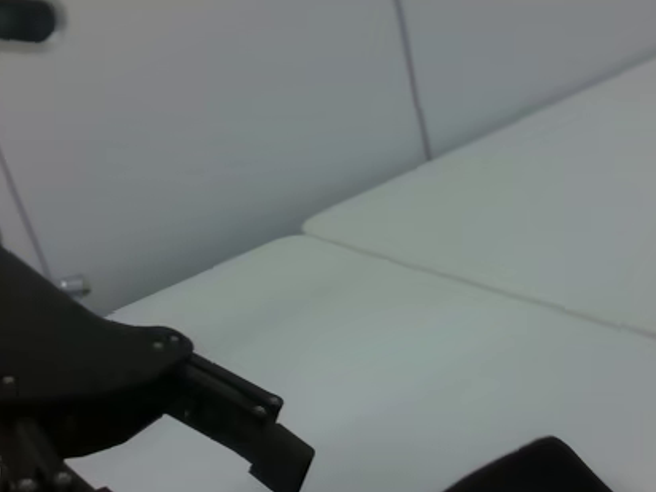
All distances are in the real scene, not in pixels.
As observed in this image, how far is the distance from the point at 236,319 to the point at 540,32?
1.657ft

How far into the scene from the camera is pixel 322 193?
0.93m

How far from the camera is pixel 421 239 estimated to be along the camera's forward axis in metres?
0.79

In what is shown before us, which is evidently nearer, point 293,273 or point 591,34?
point 293,273

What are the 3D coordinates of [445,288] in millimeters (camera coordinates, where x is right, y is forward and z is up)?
(84, 690, -31)

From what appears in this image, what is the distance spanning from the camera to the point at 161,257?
860mm

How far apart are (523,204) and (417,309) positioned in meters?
0.19

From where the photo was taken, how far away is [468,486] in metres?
0.43

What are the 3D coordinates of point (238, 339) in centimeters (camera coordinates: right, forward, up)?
(-6.5, 69.6, -6.8)

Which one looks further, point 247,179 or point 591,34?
point 591,34

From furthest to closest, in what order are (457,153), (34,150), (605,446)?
1. (457,153)
2. (34,150)
3. (605,446)

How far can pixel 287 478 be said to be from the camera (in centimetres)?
36.9

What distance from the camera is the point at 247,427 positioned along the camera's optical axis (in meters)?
0.37

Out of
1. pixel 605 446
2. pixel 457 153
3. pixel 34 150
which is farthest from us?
pixel 457 153

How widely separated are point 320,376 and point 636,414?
0.20 metres

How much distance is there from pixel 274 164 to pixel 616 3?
0.45 m

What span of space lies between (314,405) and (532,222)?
277 mm

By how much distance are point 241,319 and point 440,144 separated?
0.35 metres

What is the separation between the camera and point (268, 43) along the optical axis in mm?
870

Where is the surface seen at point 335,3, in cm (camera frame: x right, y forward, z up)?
(0.7, 89.7, 22.1)

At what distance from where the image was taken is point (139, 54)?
81.3cm

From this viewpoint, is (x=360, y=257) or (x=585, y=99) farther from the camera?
(x=585, y=99)

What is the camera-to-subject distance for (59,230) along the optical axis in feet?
2.67
